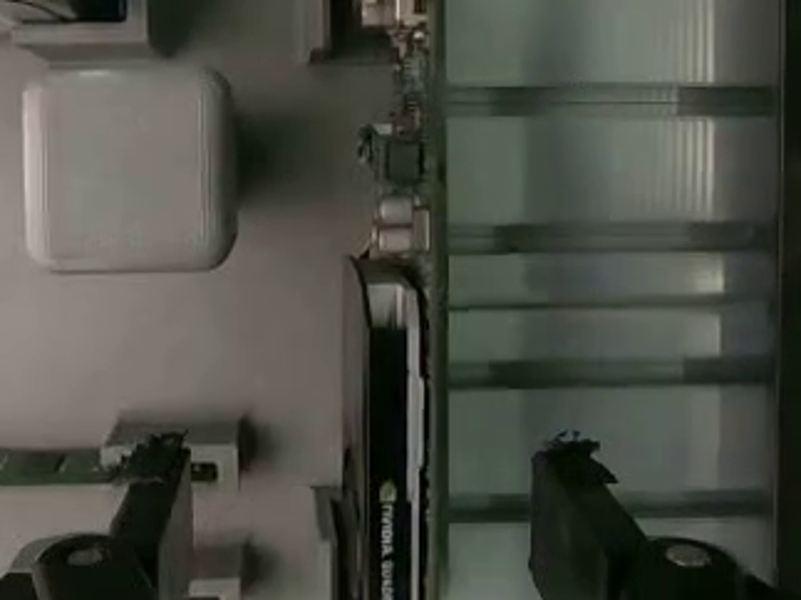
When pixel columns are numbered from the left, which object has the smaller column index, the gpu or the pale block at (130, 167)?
the pale block
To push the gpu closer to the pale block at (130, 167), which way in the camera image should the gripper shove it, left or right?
left
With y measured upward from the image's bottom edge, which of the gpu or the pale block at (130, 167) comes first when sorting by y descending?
the pale block
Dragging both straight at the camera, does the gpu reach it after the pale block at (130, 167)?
yes
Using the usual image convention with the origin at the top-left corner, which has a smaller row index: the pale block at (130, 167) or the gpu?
the pale block
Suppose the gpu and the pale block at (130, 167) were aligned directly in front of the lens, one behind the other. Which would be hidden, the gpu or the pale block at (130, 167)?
the gpu
